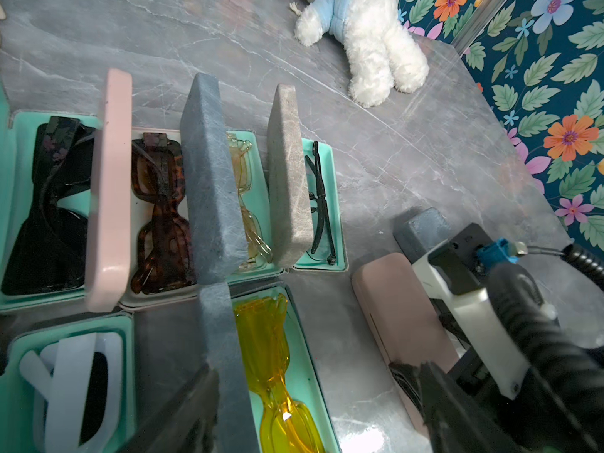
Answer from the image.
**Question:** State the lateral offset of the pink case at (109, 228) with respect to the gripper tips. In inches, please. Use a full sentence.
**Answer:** The TCP must translate sideways to align with the pink case at (109, 228), by 4.9 inches to the left.

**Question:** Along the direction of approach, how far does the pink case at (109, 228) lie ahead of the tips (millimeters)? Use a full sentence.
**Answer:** The pink case at (109, 228) lies ahead of the gripper tips, along the gripper axis, by 72 millimeters.

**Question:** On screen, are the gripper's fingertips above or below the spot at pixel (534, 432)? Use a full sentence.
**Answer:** The gripper's fingertips appear above the spot at pixel (534, 432) in the picture.

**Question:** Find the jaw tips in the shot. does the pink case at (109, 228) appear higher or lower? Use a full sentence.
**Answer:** In the shot, the pink case at (109, 228) appears higher than the jaw tips.

